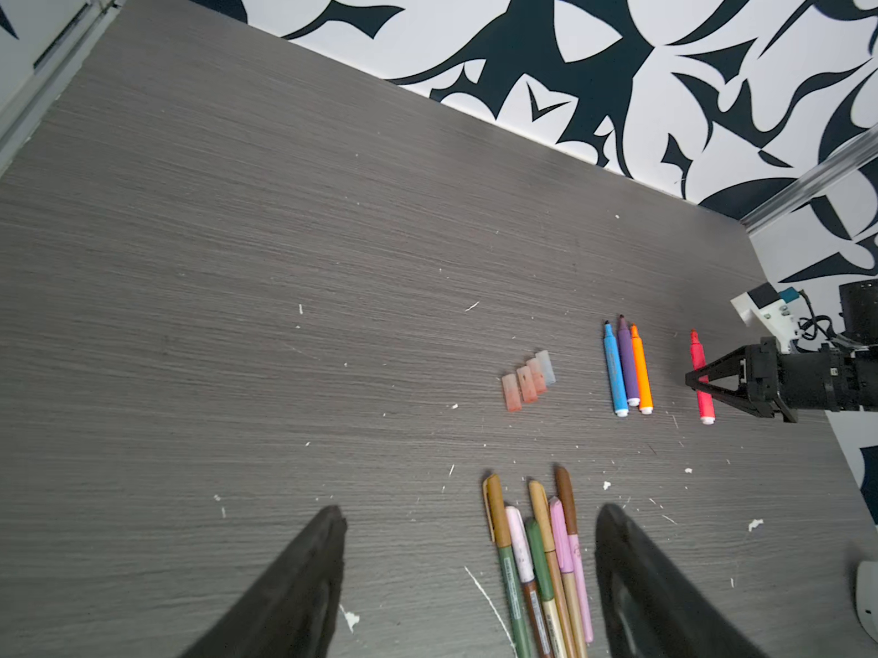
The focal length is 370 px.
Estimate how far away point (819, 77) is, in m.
0.606
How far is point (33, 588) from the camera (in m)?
0.228
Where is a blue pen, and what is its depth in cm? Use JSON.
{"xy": [610, 340], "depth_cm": 49.7}
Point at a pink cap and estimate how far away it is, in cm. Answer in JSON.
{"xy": [558, 524], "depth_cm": 36.2}
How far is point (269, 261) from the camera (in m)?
0.372
